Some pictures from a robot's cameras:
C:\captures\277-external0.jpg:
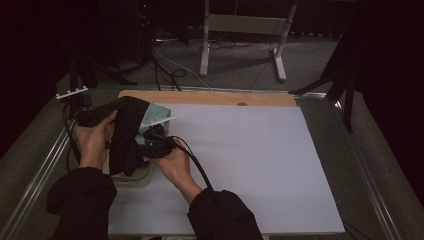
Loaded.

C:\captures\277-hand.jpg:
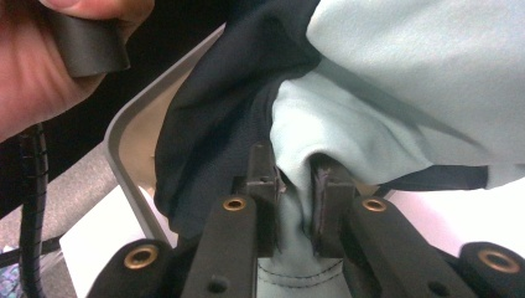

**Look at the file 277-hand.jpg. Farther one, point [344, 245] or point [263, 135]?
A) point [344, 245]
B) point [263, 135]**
B)

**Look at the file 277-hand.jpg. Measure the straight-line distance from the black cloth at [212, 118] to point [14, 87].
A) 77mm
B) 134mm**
A)

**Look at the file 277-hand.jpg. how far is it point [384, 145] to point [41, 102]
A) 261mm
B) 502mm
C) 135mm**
C)

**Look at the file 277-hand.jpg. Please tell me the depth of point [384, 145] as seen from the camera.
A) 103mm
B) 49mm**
A)

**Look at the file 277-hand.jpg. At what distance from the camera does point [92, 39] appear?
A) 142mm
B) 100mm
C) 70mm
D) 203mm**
B)

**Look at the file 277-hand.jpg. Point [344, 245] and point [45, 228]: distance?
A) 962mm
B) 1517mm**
B)

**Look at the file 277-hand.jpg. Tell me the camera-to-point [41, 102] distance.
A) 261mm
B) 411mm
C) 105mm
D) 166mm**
C)

